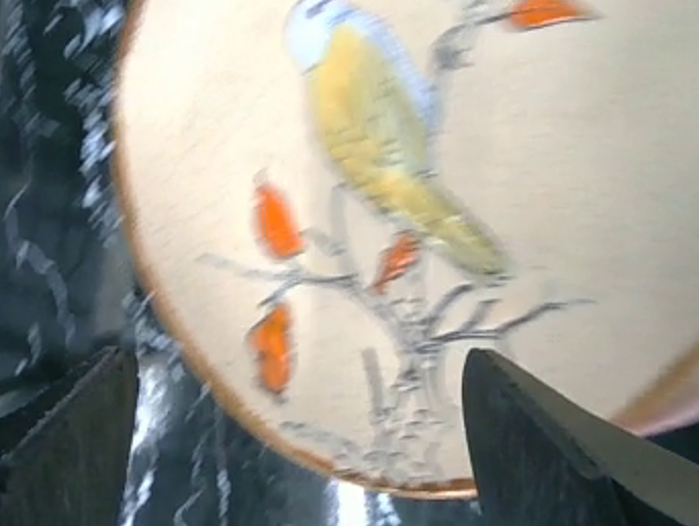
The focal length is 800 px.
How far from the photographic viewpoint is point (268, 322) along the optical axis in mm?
253

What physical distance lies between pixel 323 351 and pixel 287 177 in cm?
5.5

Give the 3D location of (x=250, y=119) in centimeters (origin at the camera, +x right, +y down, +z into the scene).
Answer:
(-3.2, -4.6, 25.9)

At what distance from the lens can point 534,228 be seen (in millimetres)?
216

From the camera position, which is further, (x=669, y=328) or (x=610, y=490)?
(x=669, y=328)

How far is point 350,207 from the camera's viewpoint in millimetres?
241

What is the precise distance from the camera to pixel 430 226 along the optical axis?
0.229m

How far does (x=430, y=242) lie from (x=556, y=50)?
62mm

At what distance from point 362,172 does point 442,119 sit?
2.9cm

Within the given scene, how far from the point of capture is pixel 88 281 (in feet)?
1.233

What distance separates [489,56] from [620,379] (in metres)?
0.090

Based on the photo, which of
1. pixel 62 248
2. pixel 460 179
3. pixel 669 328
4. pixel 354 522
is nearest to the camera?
pixel 669 328

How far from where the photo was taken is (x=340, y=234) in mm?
244

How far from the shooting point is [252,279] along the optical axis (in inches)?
10.13

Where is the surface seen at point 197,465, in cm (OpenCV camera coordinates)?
(-6.9, 9.2, 36.0)

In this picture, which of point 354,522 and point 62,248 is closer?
point 354,522

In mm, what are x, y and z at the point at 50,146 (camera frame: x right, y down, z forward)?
(-145, -56, 380)

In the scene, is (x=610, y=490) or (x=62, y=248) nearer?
(x=610, y=490)

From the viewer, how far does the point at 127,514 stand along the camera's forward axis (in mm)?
376

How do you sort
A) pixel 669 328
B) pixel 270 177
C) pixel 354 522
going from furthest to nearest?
1. pixel 354 522
2. pixel 270 177
3. pixel 669 328

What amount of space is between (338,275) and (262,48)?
0.251 feet

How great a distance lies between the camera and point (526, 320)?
0.721 ft

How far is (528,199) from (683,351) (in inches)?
2.13
